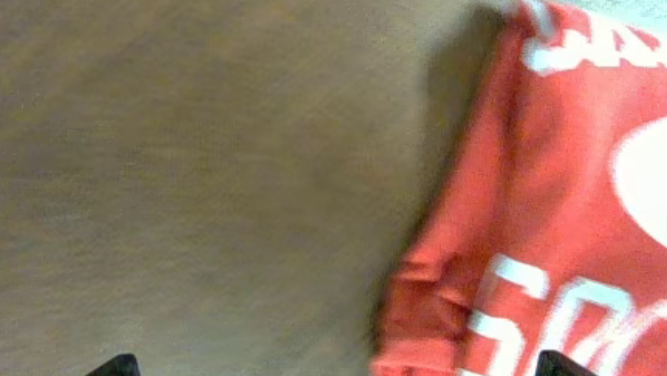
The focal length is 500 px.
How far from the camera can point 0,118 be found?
0.556 ft

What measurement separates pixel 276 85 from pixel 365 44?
37mm

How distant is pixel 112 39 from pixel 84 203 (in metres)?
0.06

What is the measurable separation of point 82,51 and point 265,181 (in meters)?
0.07

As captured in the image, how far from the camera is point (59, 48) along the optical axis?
0.557ft

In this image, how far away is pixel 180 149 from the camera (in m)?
0.18

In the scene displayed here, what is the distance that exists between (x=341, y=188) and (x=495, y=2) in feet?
0.30

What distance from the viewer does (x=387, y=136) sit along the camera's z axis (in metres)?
0.19

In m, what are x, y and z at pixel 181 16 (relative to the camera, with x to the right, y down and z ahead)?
(-0.052, -0.059, 0.175)

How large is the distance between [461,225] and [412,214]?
20 millimetres

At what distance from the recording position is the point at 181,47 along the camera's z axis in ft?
0.58

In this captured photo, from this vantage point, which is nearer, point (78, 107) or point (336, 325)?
point (78, 107)

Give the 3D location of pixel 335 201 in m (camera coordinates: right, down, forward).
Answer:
(0.001, 0.005, 0.192)

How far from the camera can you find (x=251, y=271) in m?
0.19

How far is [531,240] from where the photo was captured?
18.4 cm

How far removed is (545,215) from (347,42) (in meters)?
0.10

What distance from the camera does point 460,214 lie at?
0.19 m

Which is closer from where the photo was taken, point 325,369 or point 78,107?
point 78,107

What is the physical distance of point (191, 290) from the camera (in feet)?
0.61

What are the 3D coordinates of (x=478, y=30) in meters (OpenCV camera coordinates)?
(0.056, -0.061, 0.193)
